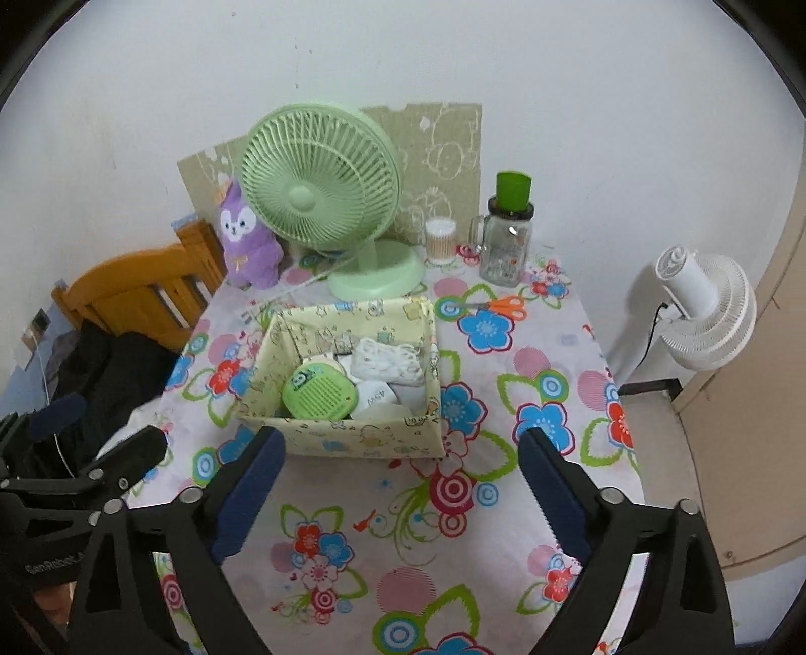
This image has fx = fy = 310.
- If a scanner read this picture from top to bottom, which of the green speaker or the purple plush toy would get scanned last?
A) the purple plush toy
B) the green speaker
- B
- If the wrist camera rolled 180 degrees about its lens axis, on which side of the purple plush toy would the cotton-swab jar appear, left or right?
A) right
B) left
- B
- In this frame rotated by 180 degrees, is the green speaker to the left or right of the cotton-swab jar?
A) right
B) left
- A
- If the purple plush toy were knocked straight sideways toward the closer of the photo's left and right edges, which edge would it head for, left or right?
A) right
B) left
- B
- Would the purple plush toy lead if the purple plush toy and the green desk fan got reeled in toward the camera together?
A) yes
B) no
- B
- A rangefinder aimed at the purple plush toy accidentally measured the green desk fan instead. Is the resulting reading for the purple plush toy too low or too high?
A) too low
B) too high
- A
